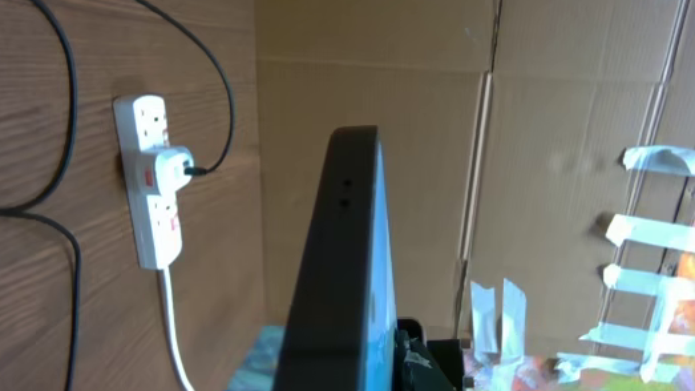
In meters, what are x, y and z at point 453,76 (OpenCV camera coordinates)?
(0.202, -0.225, 0.809)

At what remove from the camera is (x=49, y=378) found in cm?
42.1

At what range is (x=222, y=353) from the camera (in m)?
0.797

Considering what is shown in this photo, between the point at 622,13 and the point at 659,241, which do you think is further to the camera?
the point at 659,241

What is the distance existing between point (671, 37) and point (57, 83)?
90.4 cm

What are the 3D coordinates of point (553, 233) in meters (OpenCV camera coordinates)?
(0.425, 0.078, 0.860)

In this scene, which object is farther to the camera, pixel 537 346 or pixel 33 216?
pixel 537 346

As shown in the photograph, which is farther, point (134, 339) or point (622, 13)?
point (622, 13)

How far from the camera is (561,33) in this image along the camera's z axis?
753 mm

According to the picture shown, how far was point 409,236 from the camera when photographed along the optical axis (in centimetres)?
91.5

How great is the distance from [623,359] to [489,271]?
14.80 inches

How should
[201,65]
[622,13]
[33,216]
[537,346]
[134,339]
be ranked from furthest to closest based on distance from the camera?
[537,346] > [622,13] > [201,65] > [134,339] > [33,216]

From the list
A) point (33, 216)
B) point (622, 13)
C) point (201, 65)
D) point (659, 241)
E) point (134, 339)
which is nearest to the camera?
point (33, 216)

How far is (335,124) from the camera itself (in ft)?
2.862

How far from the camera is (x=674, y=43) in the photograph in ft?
2.366

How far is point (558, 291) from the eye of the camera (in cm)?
89.5

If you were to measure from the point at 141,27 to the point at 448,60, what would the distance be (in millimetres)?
517

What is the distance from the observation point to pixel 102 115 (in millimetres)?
465

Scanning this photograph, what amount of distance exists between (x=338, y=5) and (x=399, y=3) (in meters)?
0.114

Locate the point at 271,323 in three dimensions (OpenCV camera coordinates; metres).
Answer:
(-0.177, 0.303, 1.029)

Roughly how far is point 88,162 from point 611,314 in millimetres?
986

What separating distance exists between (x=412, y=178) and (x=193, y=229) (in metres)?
0.431

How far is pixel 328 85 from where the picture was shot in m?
0.854
